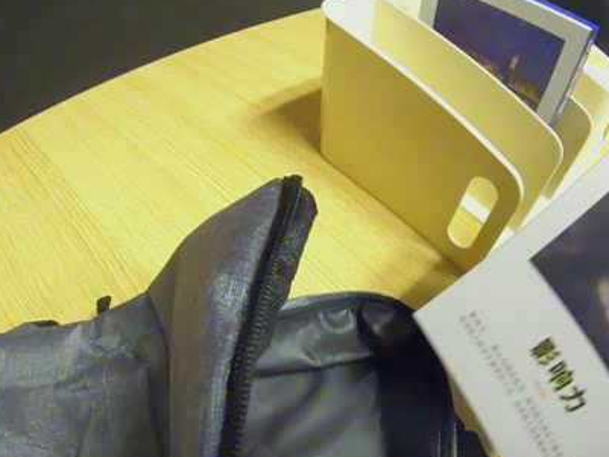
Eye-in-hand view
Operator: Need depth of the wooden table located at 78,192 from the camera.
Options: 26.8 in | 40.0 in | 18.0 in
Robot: 18.0 in
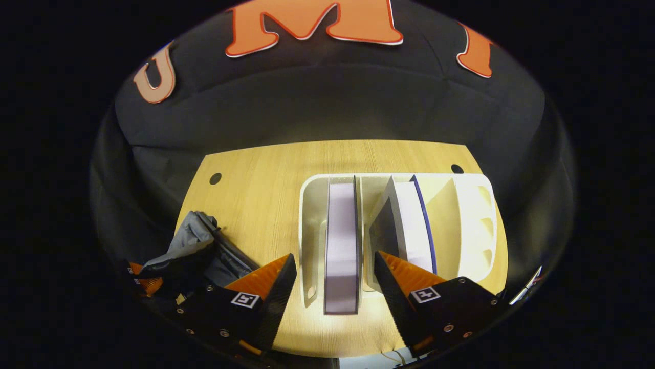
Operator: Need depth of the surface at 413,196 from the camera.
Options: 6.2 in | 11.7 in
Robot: 6.2 in
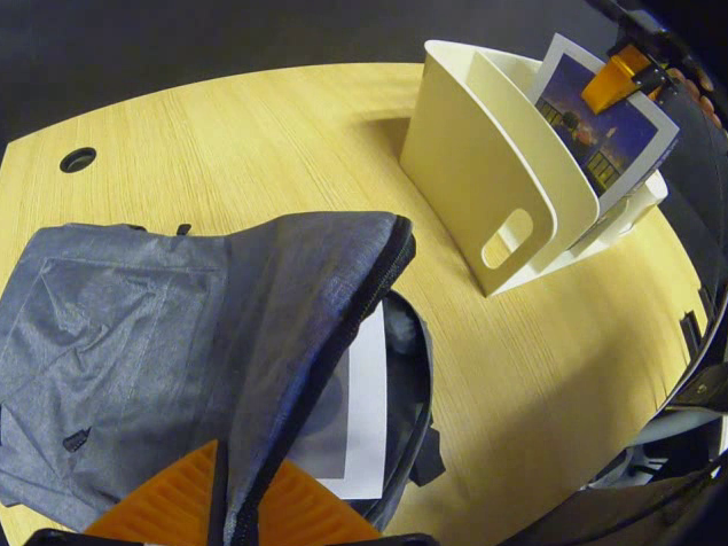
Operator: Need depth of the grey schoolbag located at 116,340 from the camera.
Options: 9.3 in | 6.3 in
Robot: 9.3 in
